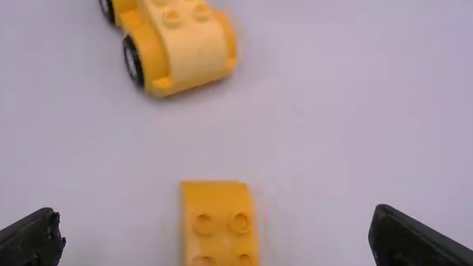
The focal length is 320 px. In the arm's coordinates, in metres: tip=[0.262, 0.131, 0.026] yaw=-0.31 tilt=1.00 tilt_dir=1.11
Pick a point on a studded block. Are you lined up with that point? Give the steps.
Studded block: pixel (222, 242)
Spot straight below the gripper: (192, 244)
Offset right in the image ≈ 0.012 m
Offset up in the image ≈ 0.001 m
Image right, in the arm's axes = (cos(yaw), sin(yaw)) = (cos(-0.31), sin(-0.31)) = (0.952, -0.305)
Image up, in the arm's axes = (-sin(yaw), cos(yaw)) = (0.305, 0.952)
Move = offset right * image right + offset up * image up = 0.012 * (0.952, -0.305) + 0.001 * (0.305, 0.952) = (0.012, -0.003) m
New position = tip + move = (0.262, 0.131) + (0.012, -0.003) = (0.274, 0.128) m
Distance to move = sqrt(0.012^2 + (-0.003)^2) = 0.012 m
Lined up (within 0.02 m)? 0.012 < 0.02, so yes
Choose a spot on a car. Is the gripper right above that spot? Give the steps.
Car: pixel (167, 19)
Spot straight below the gripper: (192, 244)
Offset right in the image ≈ -0.018 m
Offset up in the image ≈ 0.100 m
Image right, in the arm's axes = (cos(yaw), sin(yaw)) = (cos(-0.31), sin(-0.31)) = (0.952, -0.305)
Image up, in the arm's axes = (-sin(yaw), cos(yaw)) = (0.305, 0.952)
Move = offset right * image right + offset up * image up = -0.018 * (0.952, -0.305) + 0.100 * (0.305, 0.952) = (0.013, 0.101) m
New position = tip + move = (0.262, 0.131) + (0.013, 0.101) = (0.275, 0.232) m
Distance to move = sqrt(0.013^2 + 0.101^2) = 0.102 m
Lined up (within 0.02 m)? 0.102 >= 0.02, so no
